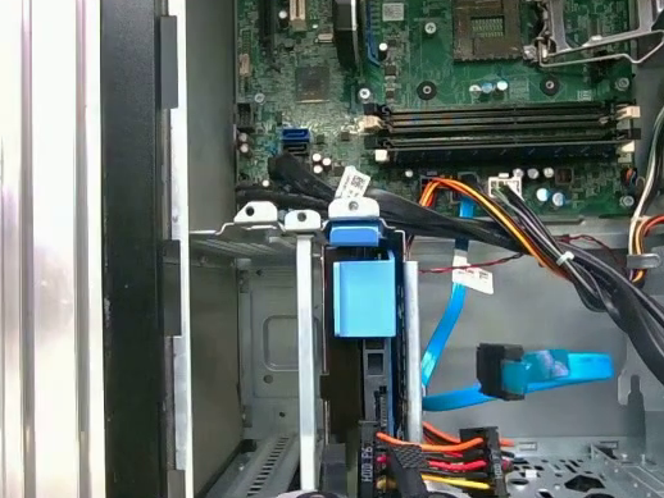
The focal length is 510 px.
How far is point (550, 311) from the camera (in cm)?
32.4
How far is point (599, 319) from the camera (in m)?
0.321
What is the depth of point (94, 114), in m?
0.348
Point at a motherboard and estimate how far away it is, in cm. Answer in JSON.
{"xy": [395, 69], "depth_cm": 31.4}
